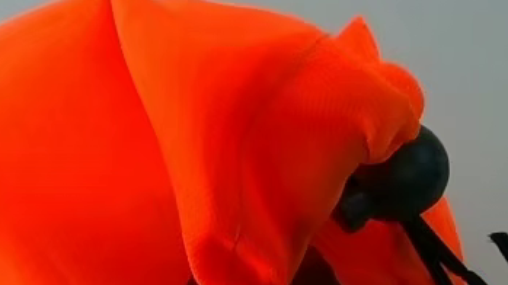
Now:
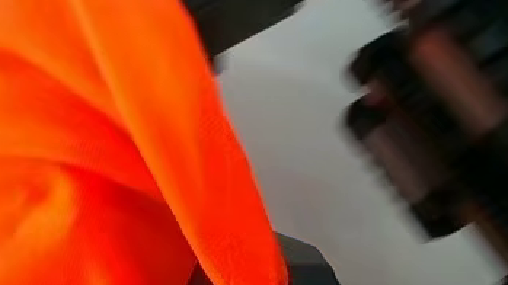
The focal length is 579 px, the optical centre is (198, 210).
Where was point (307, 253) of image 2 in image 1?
on the gripper
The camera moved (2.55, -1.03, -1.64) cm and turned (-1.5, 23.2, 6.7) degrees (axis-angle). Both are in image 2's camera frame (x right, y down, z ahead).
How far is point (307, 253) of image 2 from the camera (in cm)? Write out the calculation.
Same point in image 1: it moves with the camera, so can't triangulate
Estimated depth ≈ 7.7 cm
